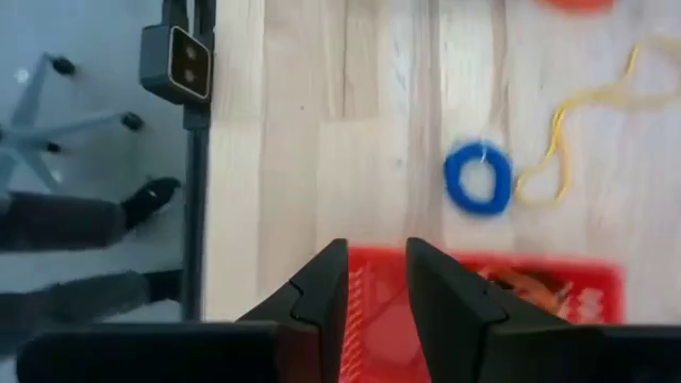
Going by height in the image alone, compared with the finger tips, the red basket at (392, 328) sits lower.
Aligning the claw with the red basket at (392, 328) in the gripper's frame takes 0.025 m right and 0.120 m down.
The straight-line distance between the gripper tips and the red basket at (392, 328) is 0.158 m.
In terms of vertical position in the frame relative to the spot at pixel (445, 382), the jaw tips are further up.
